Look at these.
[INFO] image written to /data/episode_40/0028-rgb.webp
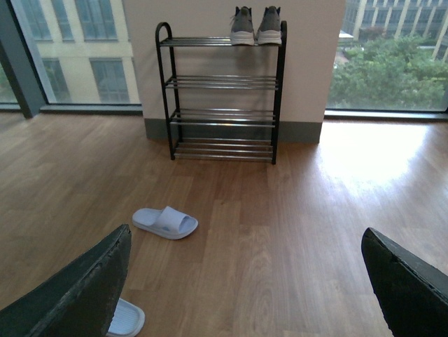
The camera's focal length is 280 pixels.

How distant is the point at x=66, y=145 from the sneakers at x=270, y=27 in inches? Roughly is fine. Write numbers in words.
forty-two inches
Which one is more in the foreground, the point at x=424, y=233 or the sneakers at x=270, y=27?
the point at x=424, y=233
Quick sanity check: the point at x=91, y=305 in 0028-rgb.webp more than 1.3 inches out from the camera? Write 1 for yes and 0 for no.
1
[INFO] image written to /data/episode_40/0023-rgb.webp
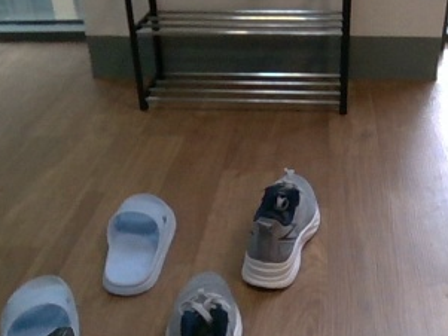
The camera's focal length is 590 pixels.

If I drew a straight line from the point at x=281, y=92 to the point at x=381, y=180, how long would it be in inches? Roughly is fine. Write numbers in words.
twenty-two inches
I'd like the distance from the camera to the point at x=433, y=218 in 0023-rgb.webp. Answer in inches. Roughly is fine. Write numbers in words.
forty-one inches
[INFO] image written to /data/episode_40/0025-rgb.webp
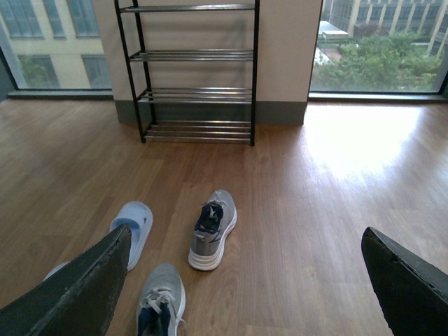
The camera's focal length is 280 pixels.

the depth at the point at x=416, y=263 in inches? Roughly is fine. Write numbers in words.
three inches
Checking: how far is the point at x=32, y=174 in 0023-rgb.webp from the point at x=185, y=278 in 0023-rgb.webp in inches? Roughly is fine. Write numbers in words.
twenty inches
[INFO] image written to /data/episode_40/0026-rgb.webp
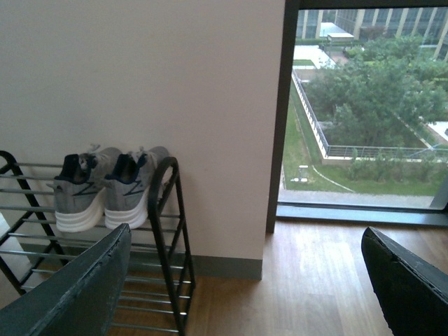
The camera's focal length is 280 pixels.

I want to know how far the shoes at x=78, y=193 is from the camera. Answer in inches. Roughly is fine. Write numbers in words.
twenty-two inches
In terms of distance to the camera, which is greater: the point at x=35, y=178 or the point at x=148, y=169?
the point at x=35, y=178
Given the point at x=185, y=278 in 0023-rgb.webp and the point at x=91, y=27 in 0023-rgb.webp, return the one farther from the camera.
the point at x=91, y=27 in 0023-rgb.webp
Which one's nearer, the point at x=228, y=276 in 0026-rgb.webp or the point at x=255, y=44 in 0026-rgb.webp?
the point at x=255, y=44 in 0026-rgb.webp
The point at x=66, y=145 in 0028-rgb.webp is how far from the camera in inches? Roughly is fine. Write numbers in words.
fifty-three inches
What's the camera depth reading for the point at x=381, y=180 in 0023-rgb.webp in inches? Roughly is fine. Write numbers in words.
forty-six inches
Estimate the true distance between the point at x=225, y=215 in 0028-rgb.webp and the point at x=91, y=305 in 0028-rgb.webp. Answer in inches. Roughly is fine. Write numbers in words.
thirty-four inches
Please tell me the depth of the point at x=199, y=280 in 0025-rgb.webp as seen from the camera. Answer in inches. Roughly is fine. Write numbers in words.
twenty-seven inches
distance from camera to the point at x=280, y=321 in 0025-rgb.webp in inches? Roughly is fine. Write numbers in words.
twenty-four inches
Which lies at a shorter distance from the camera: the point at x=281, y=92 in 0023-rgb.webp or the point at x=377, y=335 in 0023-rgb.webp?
the point at x=377, y=335 in 0023-rgb.webp
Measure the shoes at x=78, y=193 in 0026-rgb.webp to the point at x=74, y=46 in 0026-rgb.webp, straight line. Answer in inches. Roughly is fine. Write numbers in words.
twelve inches
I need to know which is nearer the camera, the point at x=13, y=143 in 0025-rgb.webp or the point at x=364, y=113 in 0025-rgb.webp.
the point at x=13, y=143 in 0025-rgb.webp
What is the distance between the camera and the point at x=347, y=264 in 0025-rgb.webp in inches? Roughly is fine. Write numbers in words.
twenty-eight inches
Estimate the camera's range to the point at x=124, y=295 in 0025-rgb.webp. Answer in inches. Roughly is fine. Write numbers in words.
twenty-six inches
